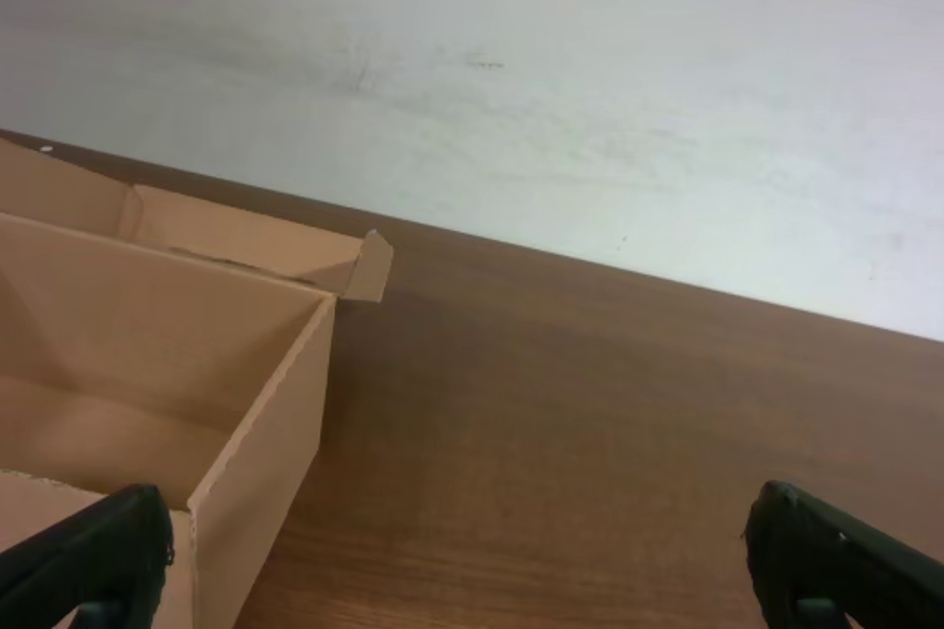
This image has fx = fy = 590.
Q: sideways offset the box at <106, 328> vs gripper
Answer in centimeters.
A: left by 18.6 centimeters
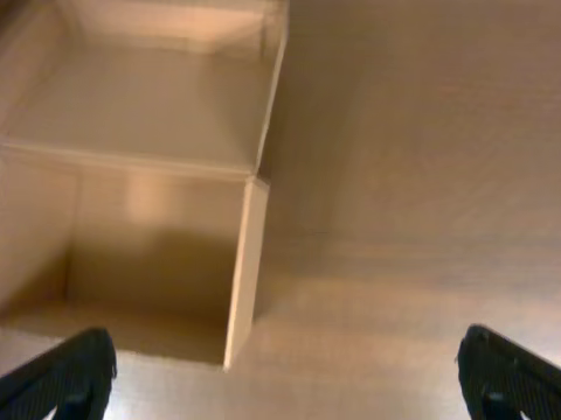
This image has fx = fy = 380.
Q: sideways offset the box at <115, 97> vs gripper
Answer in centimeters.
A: left by 14.1 centimeters
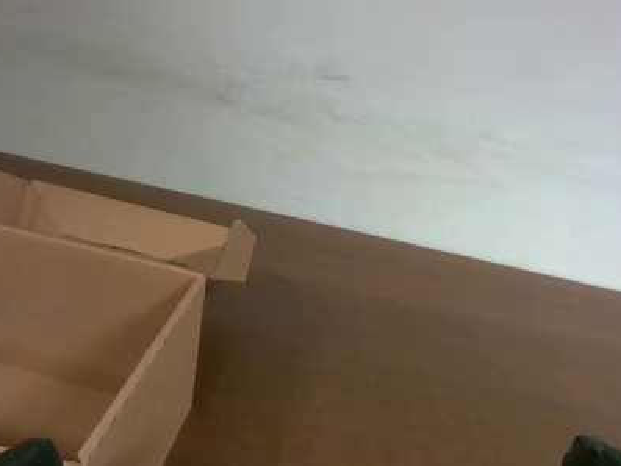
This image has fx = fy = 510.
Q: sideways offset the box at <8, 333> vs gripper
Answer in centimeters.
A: left by 19.4 centimeters
